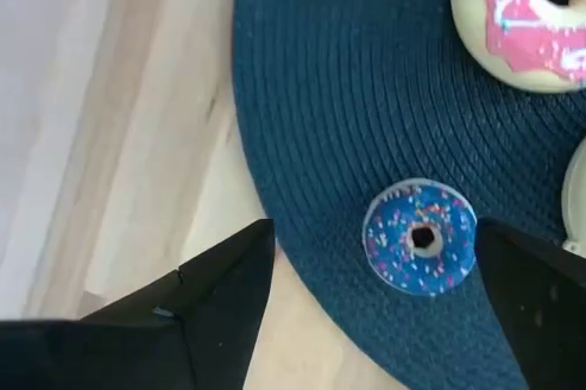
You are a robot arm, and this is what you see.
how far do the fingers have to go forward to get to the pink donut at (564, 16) About 63 millimeters, forward only.
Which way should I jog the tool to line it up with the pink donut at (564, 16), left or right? Right.
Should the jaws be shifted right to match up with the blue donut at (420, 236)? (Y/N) Y
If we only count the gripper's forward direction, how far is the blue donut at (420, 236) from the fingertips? 55 millimeters.
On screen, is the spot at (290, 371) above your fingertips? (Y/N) N.
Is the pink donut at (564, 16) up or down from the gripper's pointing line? To aim directly at the pink donut at (564, 16), the end effector must shift, in its own frame, up.
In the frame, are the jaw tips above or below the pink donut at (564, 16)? The jaw tips appear below the pink donut at (564, 16) in the frame.
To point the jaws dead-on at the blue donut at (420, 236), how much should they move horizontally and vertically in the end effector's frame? Move the gripper 22 millimeters right and 30 millimeters down.
